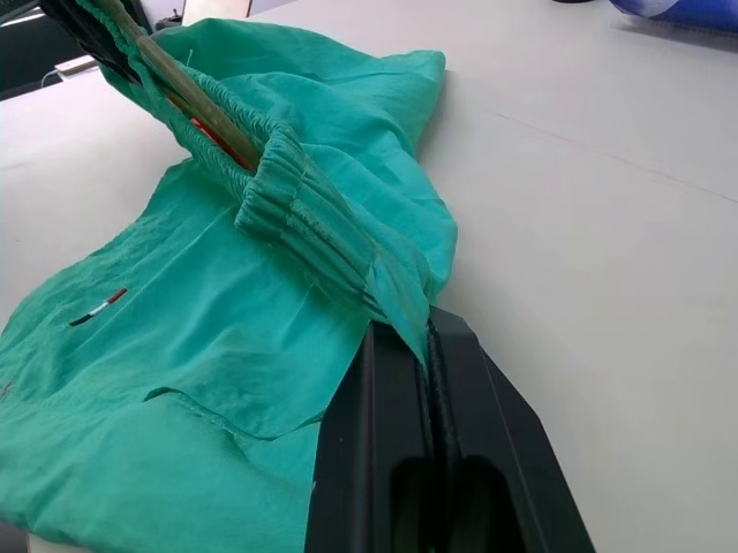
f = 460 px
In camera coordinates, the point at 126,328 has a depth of 20cm.
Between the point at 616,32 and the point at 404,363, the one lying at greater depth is the point at 616,32.
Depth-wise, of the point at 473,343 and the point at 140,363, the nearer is the point at 473,343.
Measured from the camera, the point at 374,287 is 8cm away.
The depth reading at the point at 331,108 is 27cm.
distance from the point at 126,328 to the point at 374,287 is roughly 15cm
